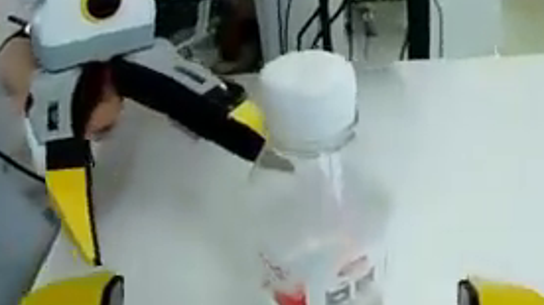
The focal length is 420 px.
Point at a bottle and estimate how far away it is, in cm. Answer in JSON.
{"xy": [316, 209], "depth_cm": 14.1}
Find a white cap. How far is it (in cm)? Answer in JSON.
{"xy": [308, 97], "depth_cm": 12.4}
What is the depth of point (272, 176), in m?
0.147
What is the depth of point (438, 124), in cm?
39.3
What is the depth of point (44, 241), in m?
0.305
